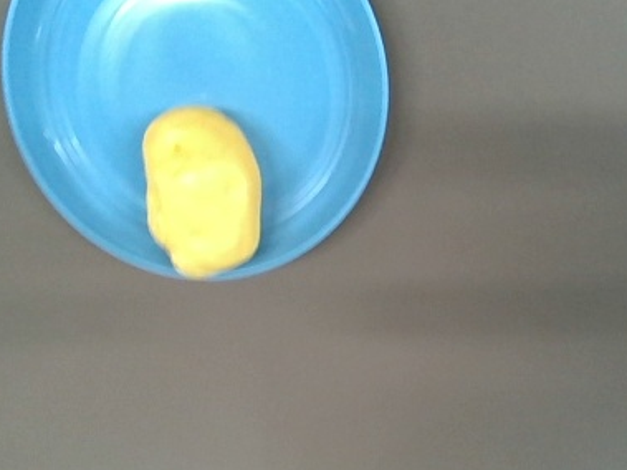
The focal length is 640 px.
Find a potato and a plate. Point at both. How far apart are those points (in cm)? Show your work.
Potato: pixel (202, 191), depth ~ 31.8 cm
Plate: pixel (275, 27), depth ~ 33.4 cm
Offset in the image plane ~ 9.5 cm
Depth offset = 33.4 - 31.8 = 1.6 cm
Total distance = sqrt(offset in the image plane**2 + depth offset**2) = sqrt(9.5**2 + 1.6**2) = 9.6 cm
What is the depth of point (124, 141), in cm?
35.8
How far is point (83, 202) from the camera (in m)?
0.36
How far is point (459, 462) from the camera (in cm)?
44.8
